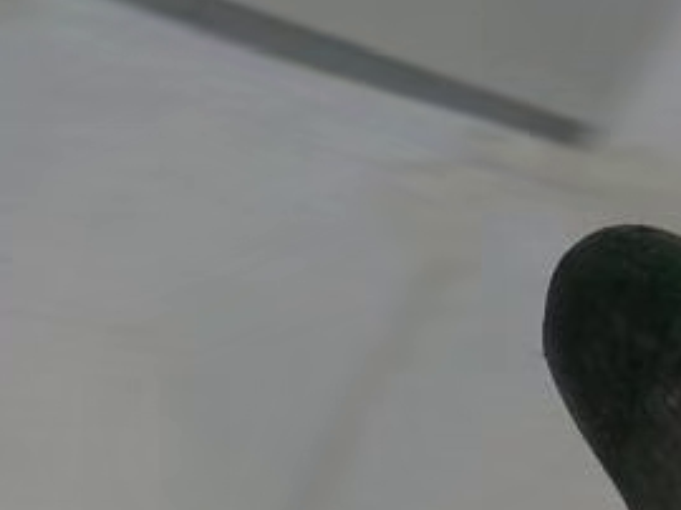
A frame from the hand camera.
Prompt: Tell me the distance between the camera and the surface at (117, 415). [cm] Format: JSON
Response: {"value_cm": 37.4}

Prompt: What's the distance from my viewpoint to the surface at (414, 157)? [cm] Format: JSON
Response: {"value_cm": 35.4}

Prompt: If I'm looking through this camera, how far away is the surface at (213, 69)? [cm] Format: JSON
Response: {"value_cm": 31.1}

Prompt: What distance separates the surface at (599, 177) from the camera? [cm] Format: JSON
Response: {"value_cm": 38.4}

